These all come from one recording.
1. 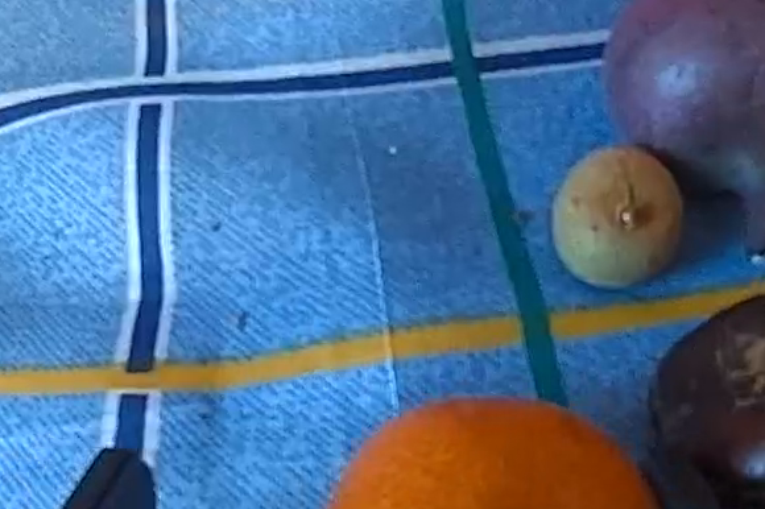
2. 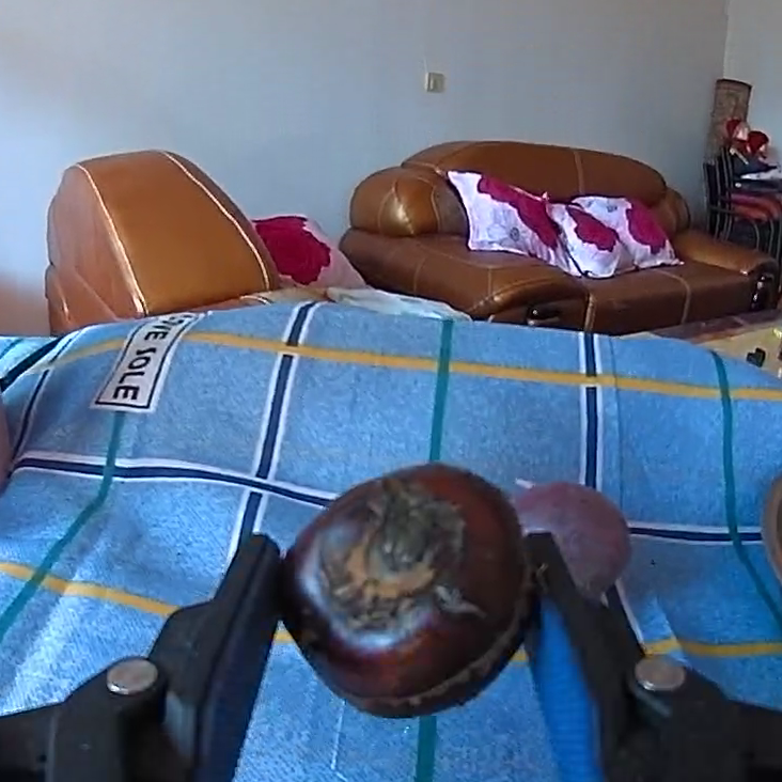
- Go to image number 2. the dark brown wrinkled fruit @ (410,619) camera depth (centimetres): 9.3
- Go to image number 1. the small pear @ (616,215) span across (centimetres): 2.5
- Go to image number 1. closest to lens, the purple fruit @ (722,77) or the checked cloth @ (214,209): purple fruit
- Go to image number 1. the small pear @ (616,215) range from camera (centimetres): 14.5
